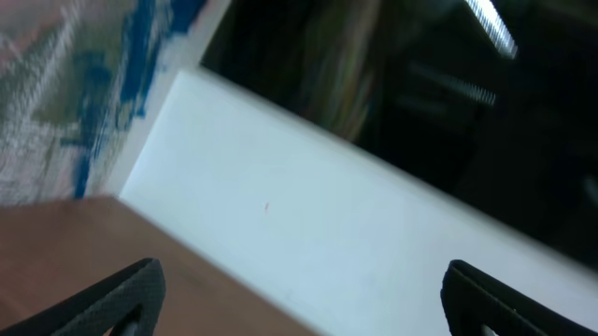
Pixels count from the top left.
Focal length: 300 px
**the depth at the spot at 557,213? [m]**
0.673 metres

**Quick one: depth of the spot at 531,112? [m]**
0.699 metres

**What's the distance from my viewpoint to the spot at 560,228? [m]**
0.669 metres

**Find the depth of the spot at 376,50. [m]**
0.759 metres

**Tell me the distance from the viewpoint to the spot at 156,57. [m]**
0.672 metres

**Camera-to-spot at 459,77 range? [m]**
0.728 metres

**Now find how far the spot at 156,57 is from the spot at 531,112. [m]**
0.866 metres

